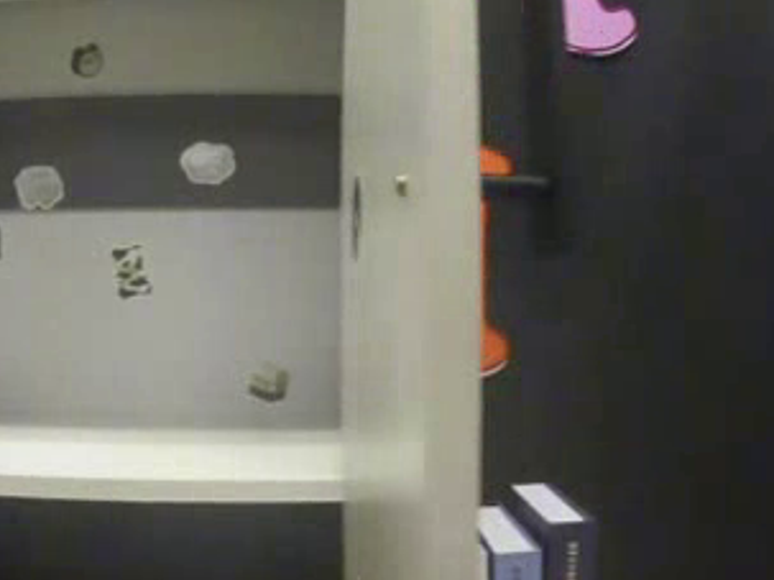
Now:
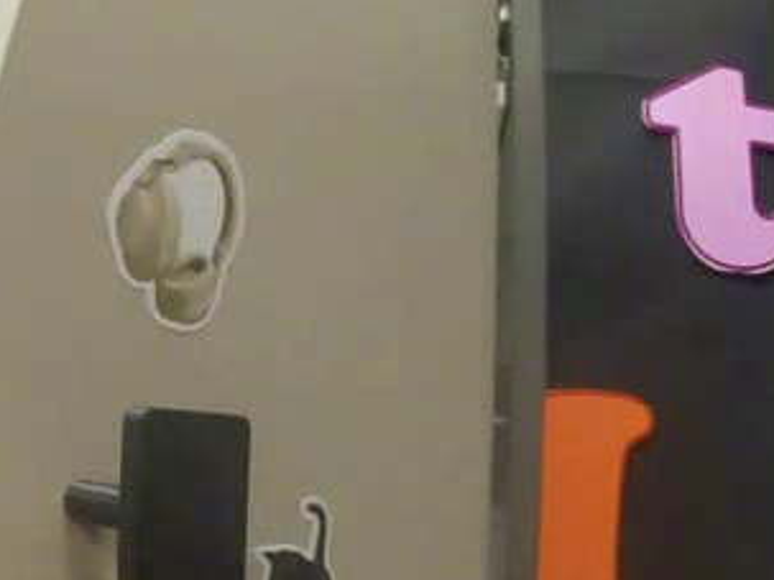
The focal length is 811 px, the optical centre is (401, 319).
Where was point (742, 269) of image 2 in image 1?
[586, 51]
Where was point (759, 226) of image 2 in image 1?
[602, 17]
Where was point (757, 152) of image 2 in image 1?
out of view
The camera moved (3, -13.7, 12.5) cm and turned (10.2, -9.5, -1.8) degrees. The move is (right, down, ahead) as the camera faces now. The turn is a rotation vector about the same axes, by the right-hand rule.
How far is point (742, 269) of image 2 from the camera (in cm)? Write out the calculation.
Same point in image 1: (586, 51)
Lens distortion: too large to triangulate
Depth ≈ 84.4 cm
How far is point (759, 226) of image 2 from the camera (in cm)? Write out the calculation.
Same point in image 1: (602, 17)
Lens distortion: too large to triangulate
Depth ≈ 85.3 cm
